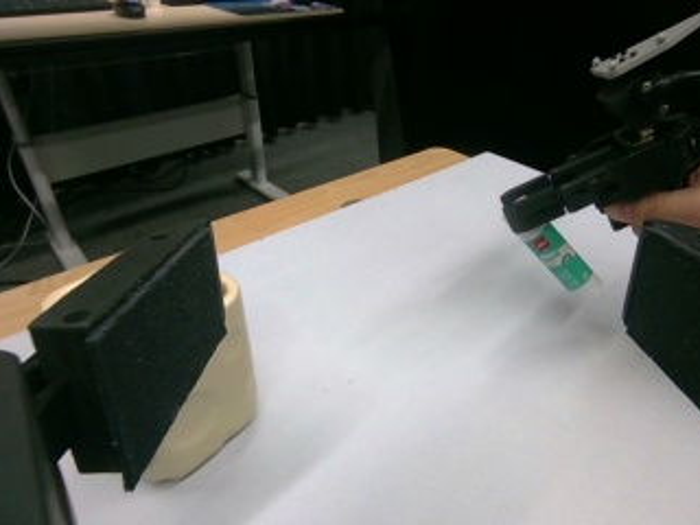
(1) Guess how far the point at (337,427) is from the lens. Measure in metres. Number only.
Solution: 0.32
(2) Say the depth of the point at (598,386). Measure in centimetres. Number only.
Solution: 33
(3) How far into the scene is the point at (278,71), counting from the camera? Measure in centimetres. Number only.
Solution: 234
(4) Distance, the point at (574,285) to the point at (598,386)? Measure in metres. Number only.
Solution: 0.08
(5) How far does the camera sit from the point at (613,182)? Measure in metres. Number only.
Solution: 0.30
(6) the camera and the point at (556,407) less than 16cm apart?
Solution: No.
